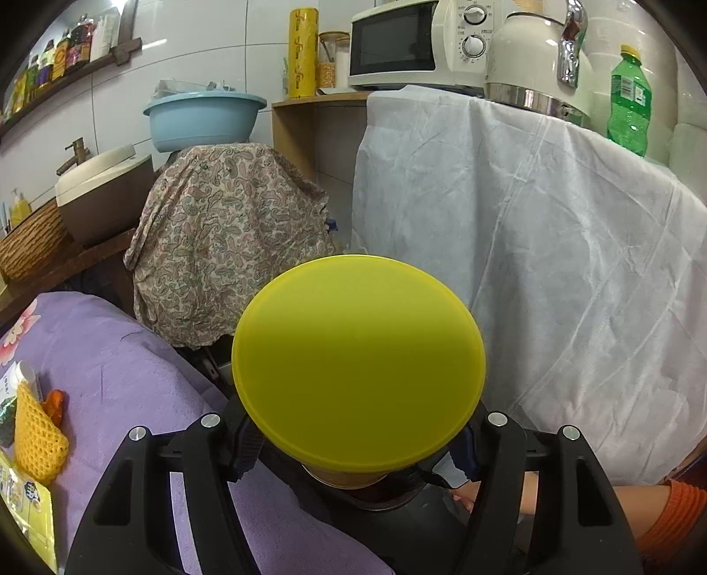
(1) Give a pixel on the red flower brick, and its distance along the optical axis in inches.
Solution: I don't see the red flower brick anywhere in the frame.
(2) Verify: the blue basin has smaller depth from the camera than point (477, 381).
Solution: no
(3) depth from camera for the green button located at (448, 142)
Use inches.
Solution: I can't find the green button in this picture.
(4) Locate a round yellow lid with one point.
Solution: (358, 361)
(5) Check whether the camera can see a white sheet.
Solution: yes
